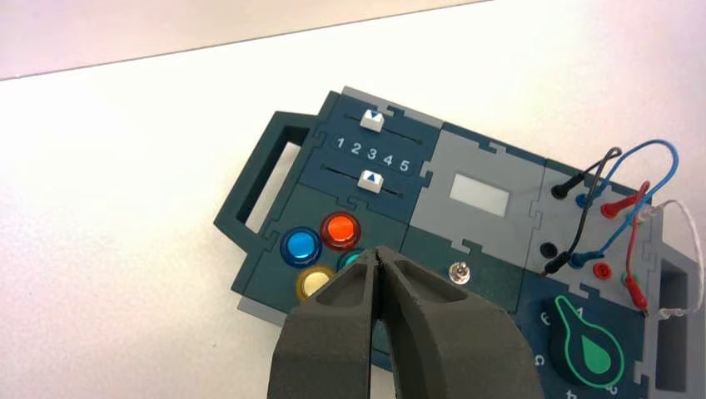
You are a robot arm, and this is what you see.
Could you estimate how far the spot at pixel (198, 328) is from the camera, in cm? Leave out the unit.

33

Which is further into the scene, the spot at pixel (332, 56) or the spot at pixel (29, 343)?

spot at pixel (332, 56)

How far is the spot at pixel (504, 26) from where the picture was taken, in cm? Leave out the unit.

50

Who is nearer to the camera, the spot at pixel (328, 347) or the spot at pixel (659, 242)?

spot at pixel (328, 347)

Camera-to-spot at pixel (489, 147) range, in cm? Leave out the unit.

32

